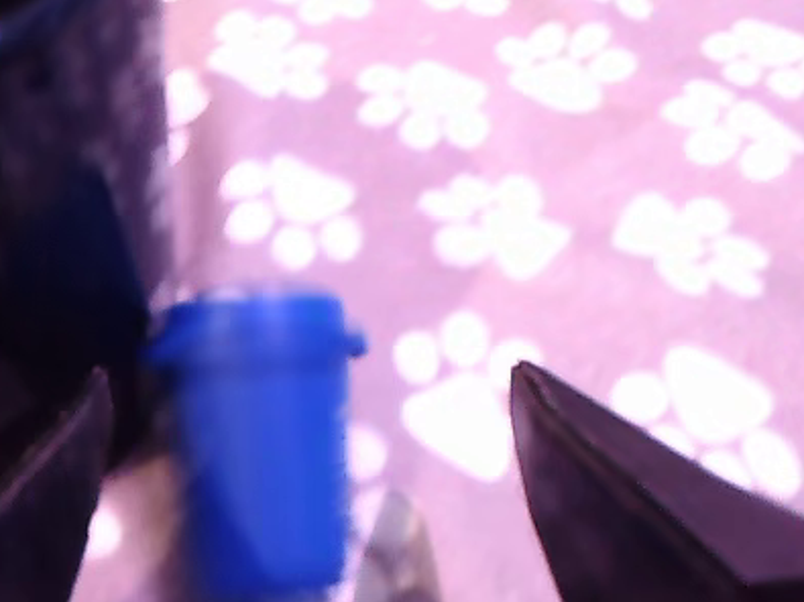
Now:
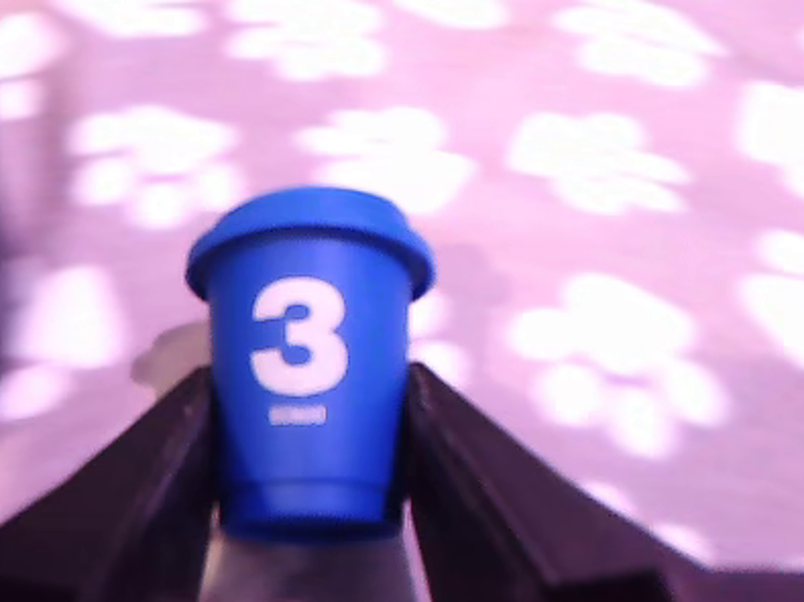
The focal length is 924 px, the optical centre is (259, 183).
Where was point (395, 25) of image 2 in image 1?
[503, 103]
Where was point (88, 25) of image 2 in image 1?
[230, 84]
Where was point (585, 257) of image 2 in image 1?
[676, 329]
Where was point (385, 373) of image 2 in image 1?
moved
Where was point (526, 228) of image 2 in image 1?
[622, 298]
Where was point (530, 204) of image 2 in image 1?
[626, 277]
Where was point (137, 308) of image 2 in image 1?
hidden
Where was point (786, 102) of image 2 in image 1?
out of view
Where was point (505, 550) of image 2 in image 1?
on the gripper
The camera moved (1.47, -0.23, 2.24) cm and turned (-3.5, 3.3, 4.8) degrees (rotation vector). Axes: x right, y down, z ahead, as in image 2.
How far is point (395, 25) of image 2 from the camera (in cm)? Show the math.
In image 1: (503, 103)
Lens distortion: small
Without the rotation = (503, 103) rotated by (3.5, -3.3, -4.8) degrees = (439, 29)
Disparity in x = 439 − 395 = 44 px
Pixels from centre = 439 − 259 = 180 px
Depth = (focal length × move right − pixels from centre × move ahead) / disparity = (924 × 1.47 − 180 × 2.24) / 44 = (1358.28 − 403.2) / 44 = 955.08 / 44 = 21.7 cm
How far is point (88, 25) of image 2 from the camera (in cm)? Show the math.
In image 1: (230, 84)
Lens distortion: small
Without the rotation = (230, 84) rotated by (3.5, -3.3, -4.8) degrees = (165, 31)
Disparity in x = 165 − 88 = 77 px
Pixels from centre = 165 − 259 = -94 px
Depth = (focal length × move right − pixels from centre × move ahead) / disparity = (924 × 1.47 − (-94) × 2.24) / 77 = (1358.28 − (-210.56)) / 77 = 1568.84 / 77 = 20.4 cm
